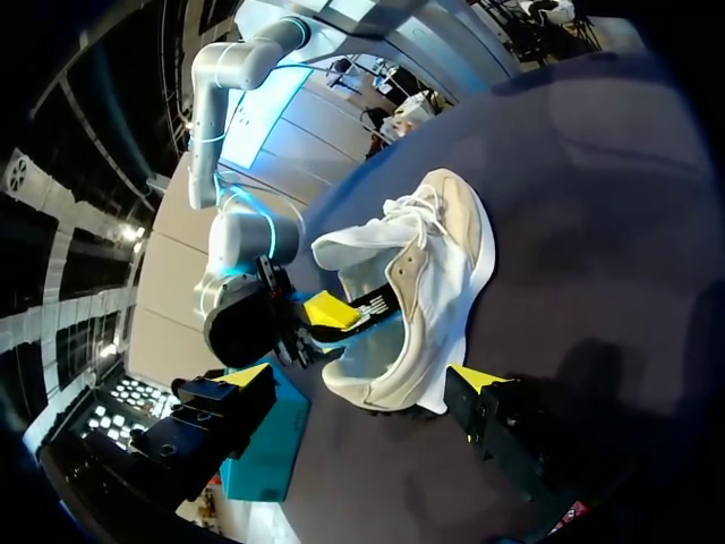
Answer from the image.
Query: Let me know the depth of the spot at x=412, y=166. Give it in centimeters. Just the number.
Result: 43.0
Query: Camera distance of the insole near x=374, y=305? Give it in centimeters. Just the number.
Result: 19.1
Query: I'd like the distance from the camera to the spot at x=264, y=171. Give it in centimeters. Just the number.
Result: 201.5
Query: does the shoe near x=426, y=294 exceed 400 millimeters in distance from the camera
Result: no
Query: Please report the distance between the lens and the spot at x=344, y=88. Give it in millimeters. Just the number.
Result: 2261
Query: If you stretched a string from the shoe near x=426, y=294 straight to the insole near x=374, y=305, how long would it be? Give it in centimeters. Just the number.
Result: 4.3
